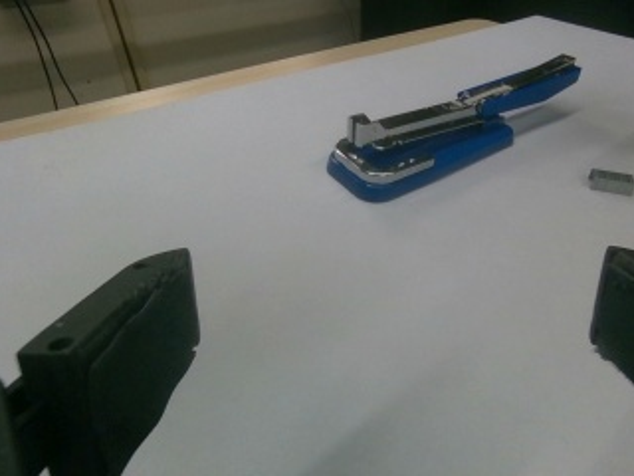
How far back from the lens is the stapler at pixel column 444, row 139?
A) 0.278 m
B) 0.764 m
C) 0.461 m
A
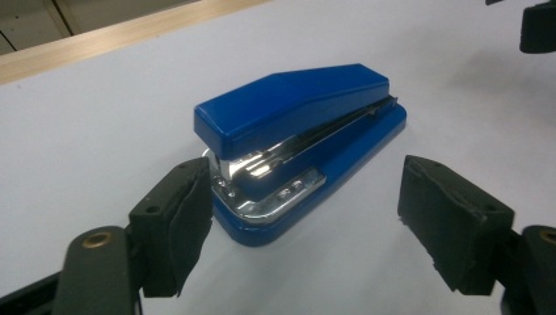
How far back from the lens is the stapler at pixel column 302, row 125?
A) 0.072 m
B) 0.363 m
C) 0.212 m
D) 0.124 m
D
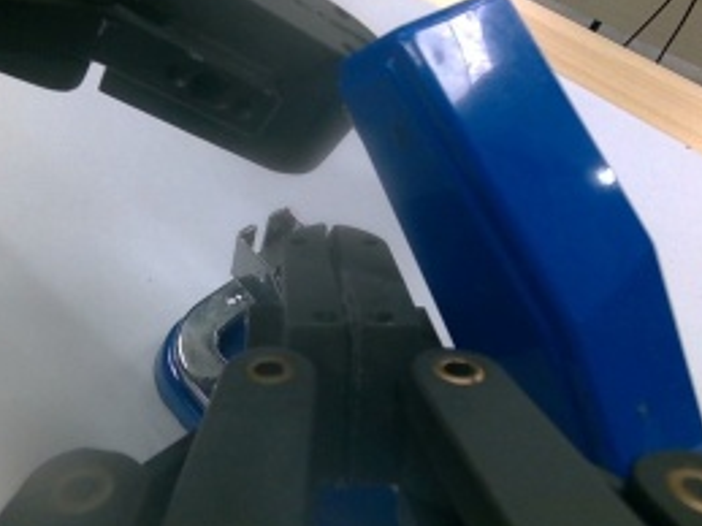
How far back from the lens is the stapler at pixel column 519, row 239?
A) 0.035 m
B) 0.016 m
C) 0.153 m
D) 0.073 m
D
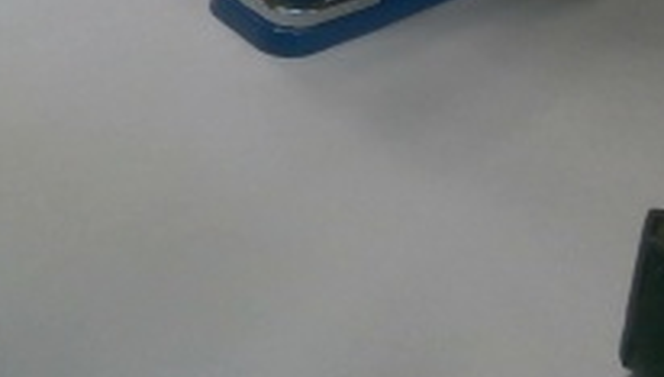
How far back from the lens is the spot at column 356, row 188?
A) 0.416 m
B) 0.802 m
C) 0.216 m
C
